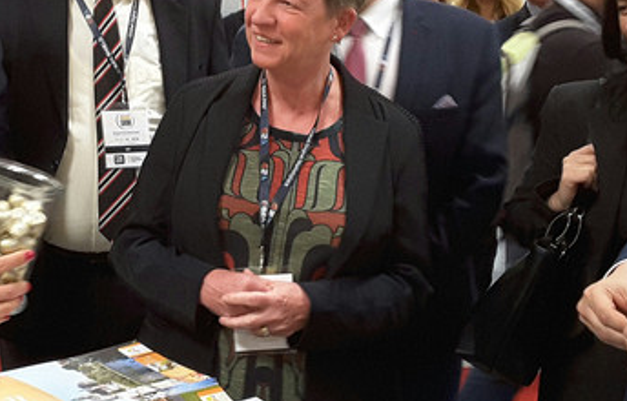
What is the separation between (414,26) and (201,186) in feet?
2.93

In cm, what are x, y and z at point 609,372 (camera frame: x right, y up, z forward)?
(64, -37, 225)

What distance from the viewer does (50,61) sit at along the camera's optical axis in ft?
8.86

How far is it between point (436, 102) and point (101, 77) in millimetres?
894

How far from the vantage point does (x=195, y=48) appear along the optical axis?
2851 mm

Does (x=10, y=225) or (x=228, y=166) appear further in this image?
(x=228, y=166)

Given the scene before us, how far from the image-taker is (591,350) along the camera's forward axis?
228 centimetres

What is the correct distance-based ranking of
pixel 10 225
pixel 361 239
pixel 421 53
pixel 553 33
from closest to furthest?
1. pixel 10 225
2. pixel 361 239
3. pixel 421 53
4. pixel 553 33

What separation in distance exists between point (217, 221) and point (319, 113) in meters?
0.33

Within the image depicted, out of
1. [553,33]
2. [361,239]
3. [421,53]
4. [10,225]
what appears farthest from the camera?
[553,33]

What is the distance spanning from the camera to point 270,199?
7.14 feet

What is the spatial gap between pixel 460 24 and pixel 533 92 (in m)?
0.70

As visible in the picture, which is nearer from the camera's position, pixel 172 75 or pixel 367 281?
pixel 367 281

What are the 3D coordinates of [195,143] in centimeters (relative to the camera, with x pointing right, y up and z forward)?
(-26, 13, 224)

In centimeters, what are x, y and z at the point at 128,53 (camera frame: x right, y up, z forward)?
(-50, 40, 276)

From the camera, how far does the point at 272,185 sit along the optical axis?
7.19 ft

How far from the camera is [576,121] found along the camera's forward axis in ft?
8.19

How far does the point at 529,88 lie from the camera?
3.43 meters

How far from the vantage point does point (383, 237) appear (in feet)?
7.20

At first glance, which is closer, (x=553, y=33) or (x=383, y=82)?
(x=383, y=82)

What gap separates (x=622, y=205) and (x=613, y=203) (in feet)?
0.06

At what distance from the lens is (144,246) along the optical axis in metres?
2.24

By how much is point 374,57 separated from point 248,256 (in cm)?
85
